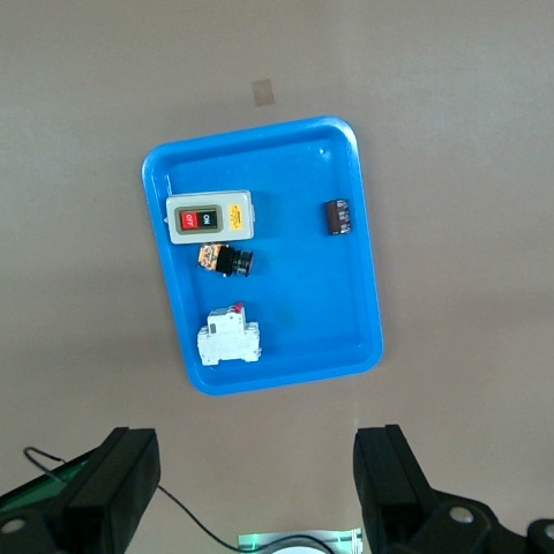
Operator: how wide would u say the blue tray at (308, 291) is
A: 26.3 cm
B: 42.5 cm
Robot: A
